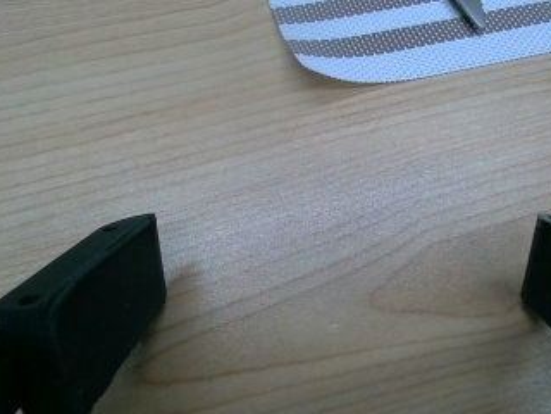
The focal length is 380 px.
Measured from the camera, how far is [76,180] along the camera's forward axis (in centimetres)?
11.8

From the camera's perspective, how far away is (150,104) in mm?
129

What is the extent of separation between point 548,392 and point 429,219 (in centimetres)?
5.0

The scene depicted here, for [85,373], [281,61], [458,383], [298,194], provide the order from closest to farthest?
[85,373], [458,383], [298,194], [281,61]

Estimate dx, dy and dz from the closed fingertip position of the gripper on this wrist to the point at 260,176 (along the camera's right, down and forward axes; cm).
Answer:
(-2.3, -1.7, 0.2)

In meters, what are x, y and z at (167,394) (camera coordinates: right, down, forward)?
(-0.025, 0.044, 0.090)

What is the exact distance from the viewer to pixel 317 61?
12.6 cm

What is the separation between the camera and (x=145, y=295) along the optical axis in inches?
3.20

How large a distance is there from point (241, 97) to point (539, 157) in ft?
0.321

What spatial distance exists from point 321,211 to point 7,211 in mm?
91

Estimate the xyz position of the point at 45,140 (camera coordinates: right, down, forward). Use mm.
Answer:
(-73, -21, 125)

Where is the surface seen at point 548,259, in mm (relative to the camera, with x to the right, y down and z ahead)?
(57, 11, 74)

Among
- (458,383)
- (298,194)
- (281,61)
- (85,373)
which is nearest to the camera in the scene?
(85,373)

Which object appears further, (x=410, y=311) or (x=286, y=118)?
(x=286, y=118)

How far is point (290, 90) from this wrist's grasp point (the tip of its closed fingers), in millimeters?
52

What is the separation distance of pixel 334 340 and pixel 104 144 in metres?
0.092

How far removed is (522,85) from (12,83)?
178mm

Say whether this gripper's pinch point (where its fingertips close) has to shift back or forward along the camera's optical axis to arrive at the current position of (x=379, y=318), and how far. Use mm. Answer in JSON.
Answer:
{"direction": "back", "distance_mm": 19}

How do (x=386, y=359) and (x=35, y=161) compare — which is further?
(x=35, y=161)

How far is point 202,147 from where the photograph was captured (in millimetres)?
120

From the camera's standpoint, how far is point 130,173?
0.118 m

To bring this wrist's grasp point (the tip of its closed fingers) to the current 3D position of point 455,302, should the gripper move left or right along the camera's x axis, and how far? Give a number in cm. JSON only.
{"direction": "right", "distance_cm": 2.8}

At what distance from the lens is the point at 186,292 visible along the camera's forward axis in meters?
0.100

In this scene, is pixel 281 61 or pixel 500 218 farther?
pixel 281 61

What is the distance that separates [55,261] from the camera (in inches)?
2.72

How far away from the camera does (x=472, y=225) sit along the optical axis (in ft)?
0.336

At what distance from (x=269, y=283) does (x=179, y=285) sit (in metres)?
0.024
